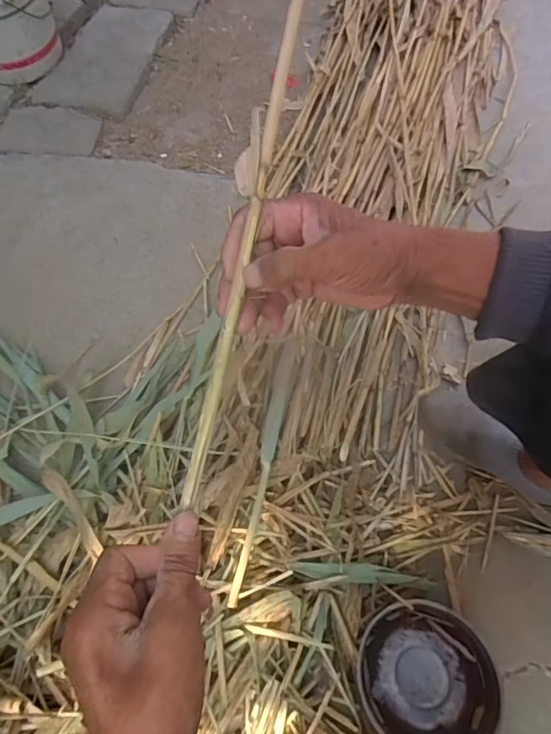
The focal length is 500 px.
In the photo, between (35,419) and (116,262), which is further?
(116,262)

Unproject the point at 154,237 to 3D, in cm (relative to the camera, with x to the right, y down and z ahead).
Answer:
(-25.8, -27.7, 101.6)

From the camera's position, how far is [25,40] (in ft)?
3.617

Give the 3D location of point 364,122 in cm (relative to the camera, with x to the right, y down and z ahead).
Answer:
(19.1, -53.1, 103.9)

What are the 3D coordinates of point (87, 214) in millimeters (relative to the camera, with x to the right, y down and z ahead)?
(-415, -339, 1039)

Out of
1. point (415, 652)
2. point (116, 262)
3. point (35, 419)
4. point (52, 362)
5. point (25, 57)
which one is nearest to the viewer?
point (415, 652)

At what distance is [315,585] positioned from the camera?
27.32 inches

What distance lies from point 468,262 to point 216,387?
17.8cm

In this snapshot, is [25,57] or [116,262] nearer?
[116,262]

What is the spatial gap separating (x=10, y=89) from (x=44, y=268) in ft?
2.009

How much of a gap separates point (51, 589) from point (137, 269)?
581mm

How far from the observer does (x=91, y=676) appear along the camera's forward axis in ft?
0.839

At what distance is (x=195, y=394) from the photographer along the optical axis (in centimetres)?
82.0

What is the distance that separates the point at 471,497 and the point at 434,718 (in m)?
0.283

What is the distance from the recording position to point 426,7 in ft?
3.978

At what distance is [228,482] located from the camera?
2.310 ft

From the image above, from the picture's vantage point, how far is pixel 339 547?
731 mm

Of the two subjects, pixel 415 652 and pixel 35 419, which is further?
pixel 35 419

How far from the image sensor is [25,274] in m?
0.965

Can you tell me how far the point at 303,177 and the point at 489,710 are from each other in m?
0.951

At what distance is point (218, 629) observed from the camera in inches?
25.58

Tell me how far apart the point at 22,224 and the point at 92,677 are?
3.290ft

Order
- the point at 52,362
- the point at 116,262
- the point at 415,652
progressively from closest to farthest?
the point at 415,652
the point at 52,362
the point at 116,262
